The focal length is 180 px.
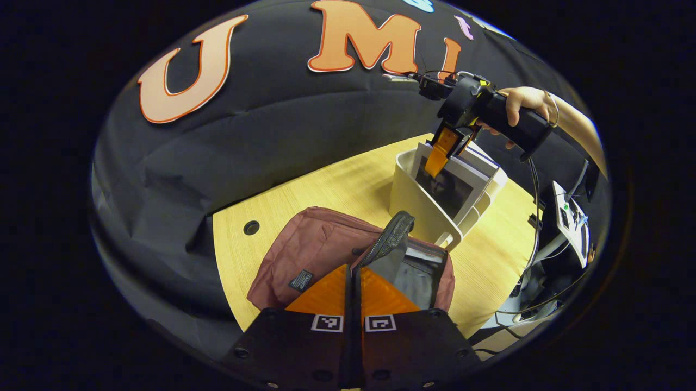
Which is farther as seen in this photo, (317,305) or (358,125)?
(358,125)

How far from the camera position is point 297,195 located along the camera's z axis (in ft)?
1.85

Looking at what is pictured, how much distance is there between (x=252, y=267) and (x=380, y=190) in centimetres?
47.7

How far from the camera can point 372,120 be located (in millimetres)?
540

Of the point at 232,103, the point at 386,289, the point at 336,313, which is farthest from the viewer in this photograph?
the point at 232,103

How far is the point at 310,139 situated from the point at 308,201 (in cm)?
22.0

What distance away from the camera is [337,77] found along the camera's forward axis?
336 mm

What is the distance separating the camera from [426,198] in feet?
1.06

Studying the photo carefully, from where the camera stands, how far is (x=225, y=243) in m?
0.44

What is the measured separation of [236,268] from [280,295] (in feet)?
0.81

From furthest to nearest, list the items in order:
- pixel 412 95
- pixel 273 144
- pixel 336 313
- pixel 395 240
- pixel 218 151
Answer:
pixel 412 95 → pixel 273 144 → pixel 218 151 → pixel 395 240 → pixel 336 313

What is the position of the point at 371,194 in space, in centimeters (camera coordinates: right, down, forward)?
(7.7, -1.9, 55.5)

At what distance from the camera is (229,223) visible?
0.49 m

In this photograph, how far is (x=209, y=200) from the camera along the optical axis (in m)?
0.44

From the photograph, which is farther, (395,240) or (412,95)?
(412,95)

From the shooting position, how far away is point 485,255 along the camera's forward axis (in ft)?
1.16

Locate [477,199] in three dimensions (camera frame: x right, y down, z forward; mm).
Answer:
(243, 1, 260)

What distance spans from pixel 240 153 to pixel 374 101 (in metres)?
0.43

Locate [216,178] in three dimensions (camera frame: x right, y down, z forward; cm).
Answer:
(-38.0, -6.9, 39.8)

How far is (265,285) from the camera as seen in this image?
24.7 centimetres

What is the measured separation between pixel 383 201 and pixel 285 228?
315mm

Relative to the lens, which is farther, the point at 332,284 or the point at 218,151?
the point at 218,151

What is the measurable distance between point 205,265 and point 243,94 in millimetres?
557
